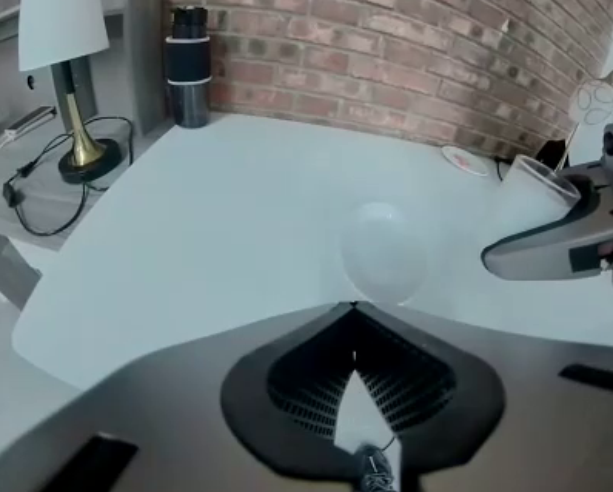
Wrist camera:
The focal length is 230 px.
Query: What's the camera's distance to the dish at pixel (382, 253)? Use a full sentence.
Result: Measured from the camera, the dish at pixel (382, 253) is 11.6 inches away.
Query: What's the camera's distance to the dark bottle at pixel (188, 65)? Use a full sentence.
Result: Measured from the camera, the dark bottle at pixel (188, 65) is 13.9 inches away.
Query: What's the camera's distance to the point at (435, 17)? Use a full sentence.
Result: Measured from the camera, the point at (435, 17) is 12.2 inches away.
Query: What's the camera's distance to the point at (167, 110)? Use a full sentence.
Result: Measured from the camera, the point at (167, 110) is 20.0 inches away.
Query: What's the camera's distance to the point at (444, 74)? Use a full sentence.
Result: Measured from the camera, the point at (444, 74) is 16.3 inches away.
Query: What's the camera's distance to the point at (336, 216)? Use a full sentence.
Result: Measured from the camera, the point at (336, 216) is 13.3 inches away.
